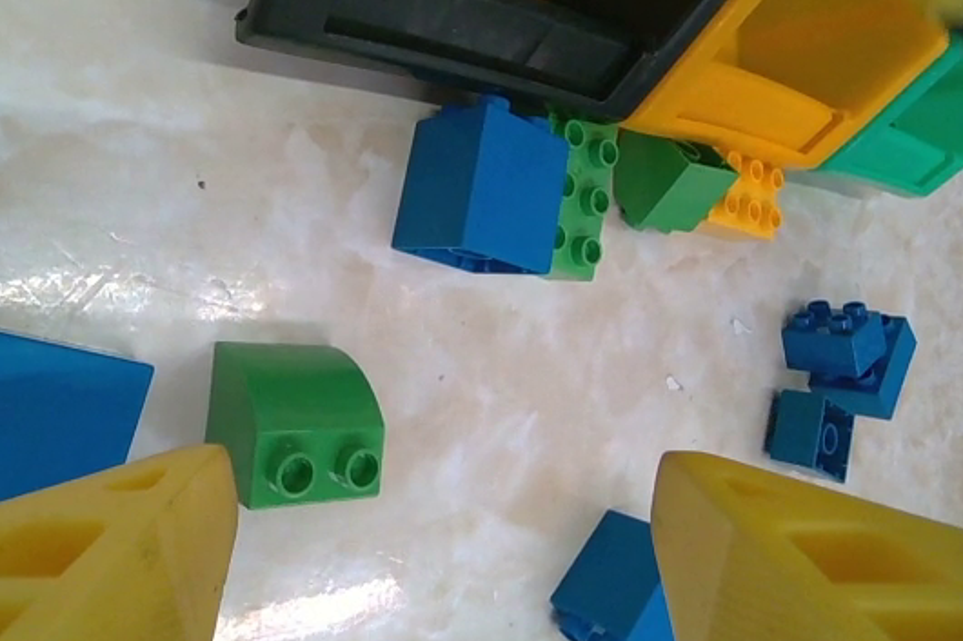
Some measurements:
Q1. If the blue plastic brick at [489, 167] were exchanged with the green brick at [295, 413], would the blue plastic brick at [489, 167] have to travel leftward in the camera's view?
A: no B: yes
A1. B

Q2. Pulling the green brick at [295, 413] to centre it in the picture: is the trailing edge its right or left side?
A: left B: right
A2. A

